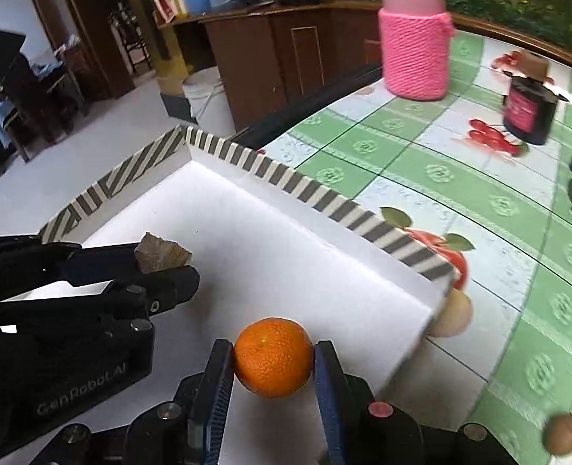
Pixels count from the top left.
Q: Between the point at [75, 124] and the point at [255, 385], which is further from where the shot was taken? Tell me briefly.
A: The point at [75, 124], it's more distant.
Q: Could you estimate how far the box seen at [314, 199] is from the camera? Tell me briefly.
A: Roughly 0.185 m.
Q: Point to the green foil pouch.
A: I can't answer that: there isn't a green foil pouch in the photo.
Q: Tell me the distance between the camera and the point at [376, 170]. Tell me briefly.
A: Somewhere near 0.245 m.
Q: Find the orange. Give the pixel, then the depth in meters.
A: [274, 363], 0.108 m
